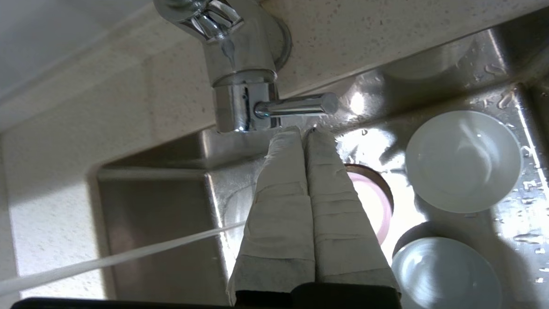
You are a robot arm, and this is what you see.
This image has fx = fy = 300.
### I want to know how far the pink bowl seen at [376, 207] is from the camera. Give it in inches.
16.9 inches.

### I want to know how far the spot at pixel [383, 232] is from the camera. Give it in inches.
16.7 inches.

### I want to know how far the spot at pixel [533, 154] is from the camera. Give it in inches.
13.9 inches.

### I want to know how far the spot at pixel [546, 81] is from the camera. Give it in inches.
12.4 inches.

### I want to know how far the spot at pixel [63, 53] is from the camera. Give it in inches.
12.7 inches.

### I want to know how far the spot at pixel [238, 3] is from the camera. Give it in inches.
7.8 inches.

